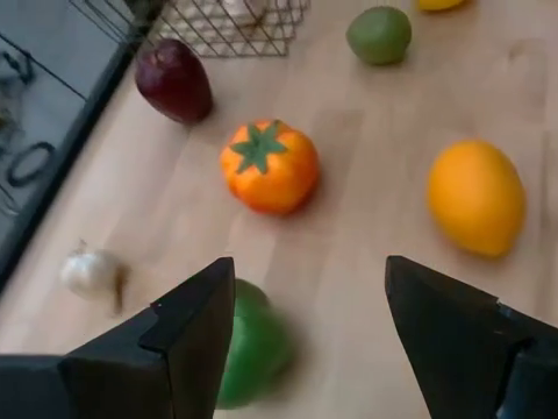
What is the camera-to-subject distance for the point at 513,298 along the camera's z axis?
0.242m

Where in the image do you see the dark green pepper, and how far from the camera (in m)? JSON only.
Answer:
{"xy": [254, 342], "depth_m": 0.217}

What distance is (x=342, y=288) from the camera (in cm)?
28.3

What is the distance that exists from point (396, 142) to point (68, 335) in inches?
13.81

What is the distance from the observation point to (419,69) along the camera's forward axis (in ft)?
1.149

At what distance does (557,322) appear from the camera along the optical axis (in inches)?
8.99

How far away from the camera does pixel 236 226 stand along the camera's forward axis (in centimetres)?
34.2

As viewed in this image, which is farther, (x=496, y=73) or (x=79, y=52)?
(x=79, y=52)

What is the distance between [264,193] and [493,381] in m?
0.239

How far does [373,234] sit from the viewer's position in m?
0.294

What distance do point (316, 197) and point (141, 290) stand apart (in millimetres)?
183

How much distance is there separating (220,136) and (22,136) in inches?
92.03

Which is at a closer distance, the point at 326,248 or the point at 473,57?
the point at 326,248

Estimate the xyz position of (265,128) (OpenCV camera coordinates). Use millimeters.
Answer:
(-11, -64, 300)

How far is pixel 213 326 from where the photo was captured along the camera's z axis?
86mm

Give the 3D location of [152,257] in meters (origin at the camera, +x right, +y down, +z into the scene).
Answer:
(-0.121, 0.046, 0.359)

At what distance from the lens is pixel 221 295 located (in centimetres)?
9.2

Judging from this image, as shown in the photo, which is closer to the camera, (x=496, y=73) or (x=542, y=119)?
(x=542, y=119)
